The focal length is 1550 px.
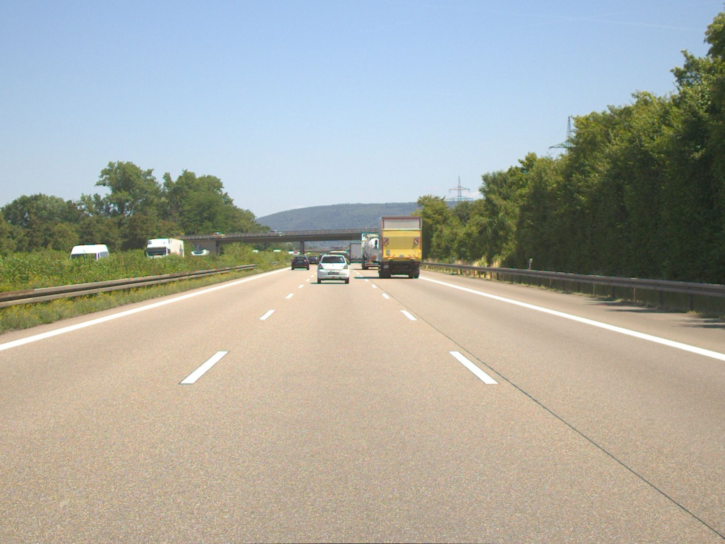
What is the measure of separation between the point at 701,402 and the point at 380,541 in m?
8.63

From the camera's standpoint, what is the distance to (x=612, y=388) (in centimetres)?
1778

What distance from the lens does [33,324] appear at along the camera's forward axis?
30868mm

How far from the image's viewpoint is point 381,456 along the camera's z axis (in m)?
11.6

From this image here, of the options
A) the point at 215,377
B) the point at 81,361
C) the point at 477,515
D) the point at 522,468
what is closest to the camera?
the point at 477,515

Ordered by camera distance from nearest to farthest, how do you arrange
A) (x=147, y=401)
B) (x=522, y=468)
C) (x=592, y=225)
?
(x=522, y=468), (x=147, y=401), (x=592, y=225)

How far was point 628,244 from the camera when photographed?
68.6 meters

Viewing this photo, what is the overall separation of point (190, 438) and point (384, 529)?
174 inches

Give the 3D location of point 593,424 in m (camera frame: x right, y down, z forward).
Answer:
(2.08, 1.36, 13.99)

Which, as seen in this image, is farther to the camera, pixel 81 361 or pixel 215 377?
pixel 81 361

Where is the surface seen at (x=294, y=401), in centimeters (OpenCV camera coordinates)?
(-70, 133, 1595)

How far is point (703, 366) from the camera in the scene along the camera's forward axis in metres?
21.1

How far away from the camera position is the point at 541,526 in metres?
8.75

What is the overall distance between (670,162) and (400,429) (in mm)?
47322

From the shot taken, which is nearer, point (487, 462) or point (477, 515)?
point (477, 515)

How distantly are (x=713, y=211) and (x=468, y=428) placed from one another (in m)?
39.0

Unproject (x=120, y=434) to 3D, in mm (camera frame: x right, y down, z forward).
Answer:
(-2031, 1350, 13036)

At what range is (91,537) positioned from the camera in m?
8.44

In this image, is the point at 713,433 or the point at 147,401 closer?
the point at 713,433

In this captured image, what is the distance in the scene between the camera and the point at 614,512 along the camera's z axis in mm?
9124

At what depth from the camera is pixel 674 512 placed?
9222 millimetres

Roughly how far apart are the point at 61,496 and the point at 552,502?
3.06 m

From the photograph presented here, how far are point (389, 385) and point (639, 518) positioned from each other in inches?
361
